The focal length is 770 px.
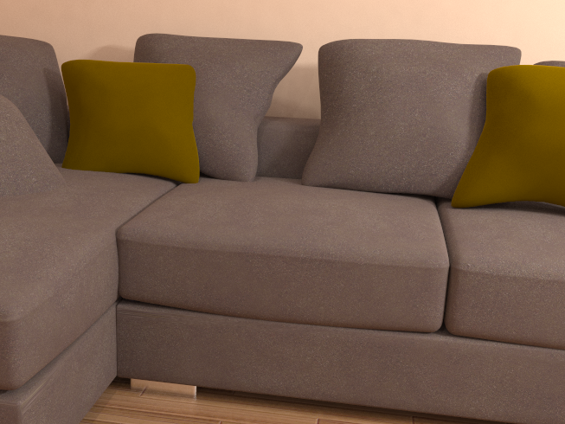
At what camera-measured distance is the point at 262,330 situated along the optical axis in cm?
231

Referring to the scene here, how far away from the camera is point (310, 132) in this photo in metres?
3.15

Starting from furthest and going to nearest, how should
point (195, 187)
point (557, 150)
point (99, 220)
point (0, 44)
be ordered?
1. point (0, 44)
2. point (195, 187)
3. point (557, 150)
4. point (99, 220)

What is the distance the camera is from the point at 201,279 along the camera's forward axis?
2.29 meters

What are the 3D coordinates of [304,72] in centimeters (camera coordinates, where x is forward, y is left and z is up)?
(355, -10, 64)

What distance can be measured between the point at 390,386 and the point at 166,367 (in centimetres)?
70

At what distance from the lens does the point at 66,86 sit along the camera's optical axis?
10.2 feet

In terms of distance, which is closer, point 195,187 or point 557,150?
point 557,150

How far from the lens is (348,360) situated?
230 centimetres

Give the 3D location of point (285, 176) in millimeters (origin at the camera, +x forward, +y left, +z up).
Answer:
(3208, -10, 145)

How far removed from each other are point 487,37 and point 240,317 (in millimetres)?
1838

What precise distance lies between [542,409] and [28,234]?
1.56 m

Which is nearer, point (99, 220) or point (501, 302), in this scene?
point (501, 302)

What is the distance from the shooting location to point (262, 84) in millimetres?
3127

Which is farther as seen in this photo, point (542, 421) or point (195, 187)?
point (195, 187)

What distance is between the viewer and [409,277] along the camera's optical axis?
2205mm

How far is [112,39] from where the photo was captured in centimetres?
364

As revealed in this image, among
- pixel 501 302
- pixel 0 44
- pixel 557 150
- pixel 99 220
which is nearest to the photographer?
pixel 501 302

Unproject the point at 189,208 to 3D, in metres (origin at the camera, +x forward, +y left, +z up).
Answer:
(2.52, 0.31, 0.01)

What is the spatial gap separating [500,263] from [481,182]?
568mm

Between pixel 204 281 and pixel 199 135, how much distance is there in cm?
93

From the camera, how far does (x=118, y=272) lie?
7.66 feet

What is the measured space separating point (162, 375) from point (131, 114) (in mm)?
1074
